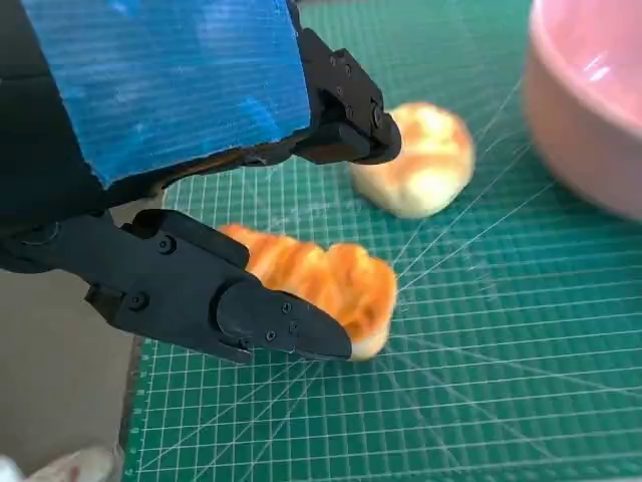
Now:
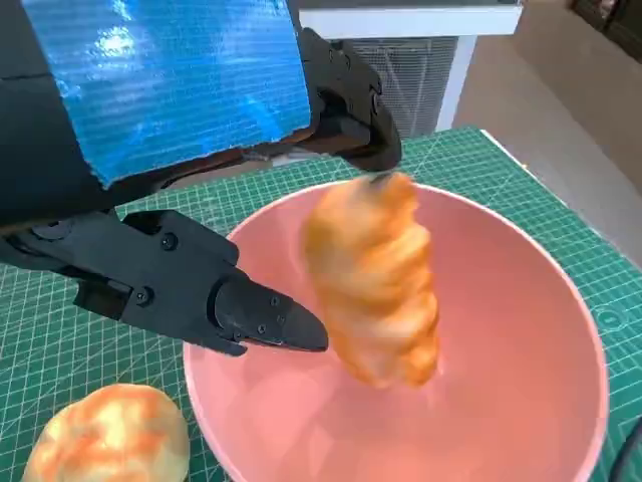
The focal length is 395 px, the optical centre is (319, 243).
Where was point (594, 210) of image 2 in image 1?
out of view
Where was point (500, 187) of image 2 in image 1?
out of view
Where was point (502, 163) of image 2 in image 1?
out of view
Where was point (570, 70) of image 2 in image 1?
out of view
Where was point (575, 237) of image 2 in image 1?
out of view
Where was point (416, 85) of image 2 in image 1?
out of view
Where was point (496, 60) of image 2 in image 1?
out of view
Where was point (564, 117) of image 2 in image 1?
out of view
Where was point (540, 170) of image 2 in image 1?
out of view
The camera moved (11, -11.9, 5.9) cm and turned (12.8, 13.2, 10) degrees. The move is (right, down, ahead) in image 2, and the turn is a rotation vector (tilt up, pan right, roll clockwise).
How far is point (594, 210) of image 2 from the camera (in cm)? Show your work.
Same point in image 1: out of view, so can't triangulate
Depth ≈ 131.5 cm
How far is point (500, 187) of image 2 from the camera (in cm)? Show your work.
Same point in image 1: out of view, so can't triangulate
Depth ≈ 40.7 cm
